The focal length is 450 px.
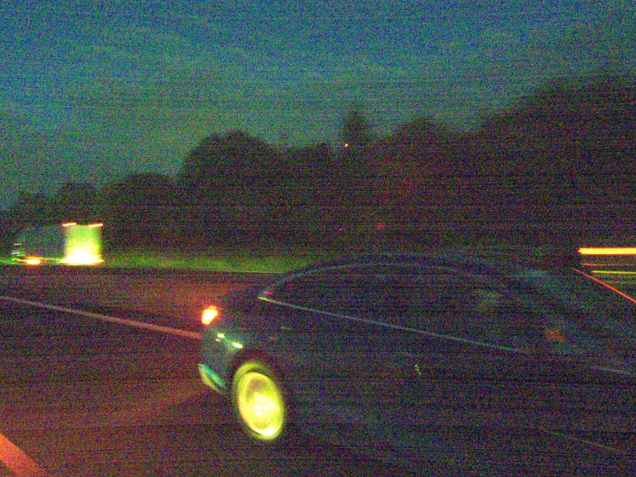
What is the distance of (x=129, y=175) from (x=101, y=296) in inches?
1984

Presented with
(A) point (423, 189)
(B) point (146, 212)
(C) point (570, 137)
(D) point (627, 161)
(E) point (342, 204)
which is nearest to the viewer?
(D) point (627, 161)

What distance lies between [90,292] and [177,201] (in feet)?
151

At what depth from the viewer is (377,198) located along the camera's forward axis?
117 feet

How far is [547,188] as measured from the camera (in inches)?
1152

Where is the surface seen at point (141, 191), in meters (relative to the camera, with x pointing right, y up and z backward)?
(-22.76, 5.85, -57.69)

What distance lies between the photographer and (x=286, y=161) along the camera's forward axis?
50.2m

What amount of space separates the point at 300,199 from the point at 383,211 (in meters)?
9.14

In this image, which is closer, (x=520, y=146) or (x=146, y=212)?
(x=520, y=146)

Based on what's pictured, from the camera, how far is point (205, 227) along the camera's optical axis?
159ft

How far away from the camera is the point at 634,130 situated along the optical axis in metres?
25.6

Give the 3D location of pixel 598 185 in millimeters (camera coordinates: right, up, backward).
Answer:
(15124, 2765, -25154)

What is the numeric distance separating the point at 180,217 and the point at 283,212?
13459mm

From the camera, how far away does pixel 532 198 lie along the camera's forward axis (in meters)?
27.9

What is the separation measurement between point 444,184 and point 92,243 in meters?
31.6

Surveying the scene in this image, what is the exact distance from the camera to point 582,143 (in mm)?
26119

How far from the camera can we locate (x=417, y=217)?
3270 cm

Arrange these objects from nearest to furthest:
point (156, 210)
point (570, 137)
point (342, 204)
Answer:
point (570, 137), point (342, 204), point (156, 210)

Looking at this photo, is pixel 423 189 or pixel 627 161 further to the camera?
pixel 423 189

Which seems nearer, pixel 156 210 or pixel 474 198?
pixel 474 198

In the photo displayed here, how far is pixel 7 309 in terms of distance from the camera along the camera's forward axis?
11.8 metres

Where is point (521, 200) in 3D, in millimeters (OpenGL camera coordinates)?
(12163, 2209, -27703)

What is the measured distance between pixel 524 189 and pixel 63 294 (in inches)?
1081
